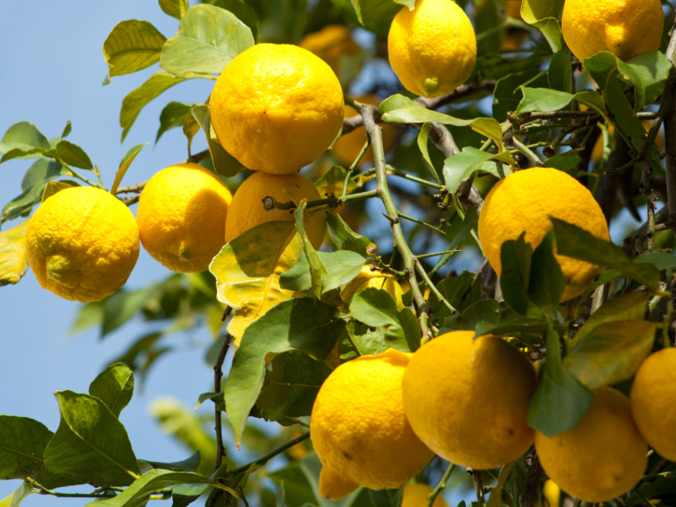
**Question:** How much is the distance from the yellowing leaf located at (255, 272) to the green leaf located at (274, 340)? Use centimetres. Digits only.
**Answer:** 5.5

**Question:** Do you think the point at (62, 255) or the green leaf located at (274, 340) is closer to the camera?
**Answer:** green leaf located at (274, 340)

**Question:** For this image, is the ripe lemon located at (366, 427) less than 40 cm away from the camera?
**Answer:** nope

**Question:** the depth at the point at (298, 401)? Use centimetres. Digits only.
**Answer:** 74.4

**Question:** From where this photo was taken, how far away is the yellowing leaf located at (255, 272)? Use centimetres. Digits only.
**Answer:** 71.6

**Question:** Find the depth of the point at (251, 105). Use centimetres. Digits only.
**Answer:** 71.4

